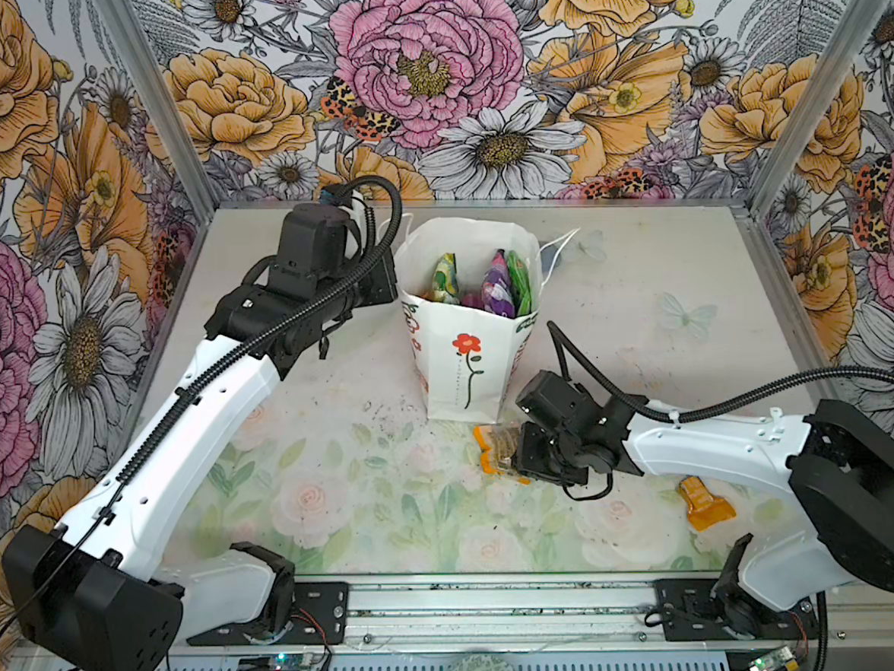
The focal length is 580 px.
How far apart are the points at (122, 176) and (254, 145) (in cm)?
26.0
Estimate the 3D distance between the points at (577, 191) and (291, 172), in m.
0.61
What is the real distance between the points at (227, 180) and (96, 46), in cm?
37.0
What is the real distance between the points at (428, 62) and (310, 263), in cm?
59.2
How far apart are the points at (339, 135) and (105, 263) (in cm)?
46.3
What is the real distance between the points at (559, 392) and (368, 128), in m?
0.66
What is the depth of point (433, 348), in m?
0.79
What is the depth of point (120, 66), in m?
0.95
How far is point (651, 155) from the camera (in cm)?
119.1
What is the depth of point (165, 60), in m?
1.00
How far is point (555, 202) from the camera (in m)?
1.28
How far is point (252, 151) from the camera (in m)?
1.16
